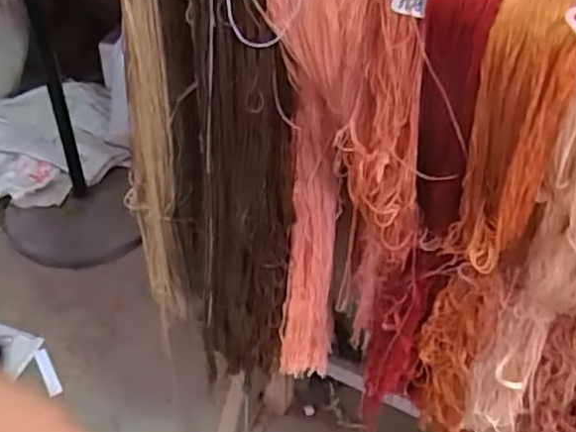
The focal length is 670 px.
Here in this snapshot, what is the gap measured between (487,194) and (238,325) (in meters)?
0.379

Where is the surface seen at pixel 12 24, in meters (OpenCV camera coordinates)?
(-0.822, -0.572, 1.930)

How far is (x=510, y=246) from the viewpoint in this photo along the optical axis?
1.858ft

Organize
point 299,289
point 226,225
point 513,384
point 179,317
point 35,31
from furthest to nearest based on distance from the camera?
1. point 35,31
2. point 179,317
3. point 299,289
4. point 226,225
5. point 513,384

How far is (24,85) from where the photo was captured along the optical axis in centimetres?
196.0

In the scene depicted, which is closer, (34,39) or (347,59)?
(347,59)

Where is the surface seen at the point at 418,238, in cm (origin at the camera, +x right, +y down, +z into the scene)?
(12.8, 2.2, 67.8)

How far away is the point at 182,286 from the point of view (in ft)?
2.877

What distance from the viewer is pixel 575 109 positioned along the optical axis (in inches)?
18.07

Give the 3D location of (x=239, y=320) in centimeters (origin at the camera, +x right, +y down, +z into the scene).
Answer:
(-6.0, 12.7, 81.8)

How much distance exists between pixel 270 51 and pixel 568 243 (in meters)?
0.285

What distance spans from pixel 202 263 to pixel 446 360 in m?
0.284

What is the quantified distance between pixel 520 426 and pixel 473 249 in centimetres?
23.9

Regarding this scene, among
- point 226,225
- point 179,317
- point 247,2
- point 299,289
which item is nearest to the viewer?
point 247,2

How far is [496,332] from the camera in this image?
0.670 m

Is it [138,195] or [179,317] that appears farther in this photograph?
[179,317]

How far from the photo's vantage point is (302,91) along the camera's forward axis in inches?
25.56

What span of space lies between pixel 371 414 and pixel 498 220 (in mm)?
751

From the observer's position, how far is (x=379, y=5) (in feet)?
1.653

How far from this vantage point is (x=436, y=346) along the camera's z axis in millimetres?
732

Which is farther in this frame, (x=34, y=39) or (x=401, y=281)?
(x=34, y=39)

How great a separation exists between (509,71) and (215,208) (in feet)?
1.189

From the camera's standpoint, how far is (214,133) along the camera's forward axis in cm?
69.0
